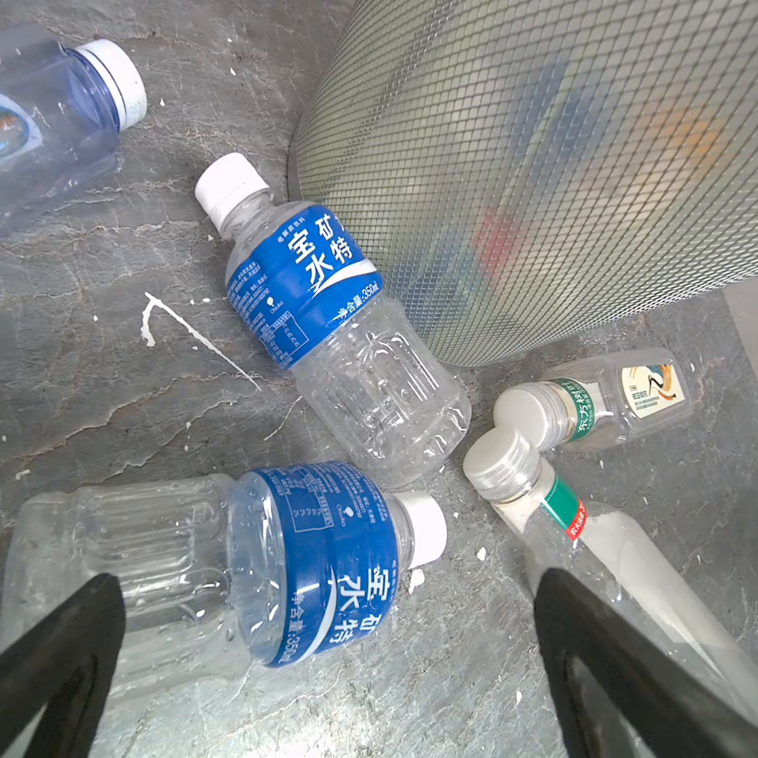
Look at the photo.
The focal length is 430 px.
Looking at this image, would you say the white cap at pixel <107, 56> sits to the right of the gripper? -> no
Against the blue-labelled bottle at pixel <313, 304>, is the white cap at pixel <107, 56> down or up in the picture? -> up
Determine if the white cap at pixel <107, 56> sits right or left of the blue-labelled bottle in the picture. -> left
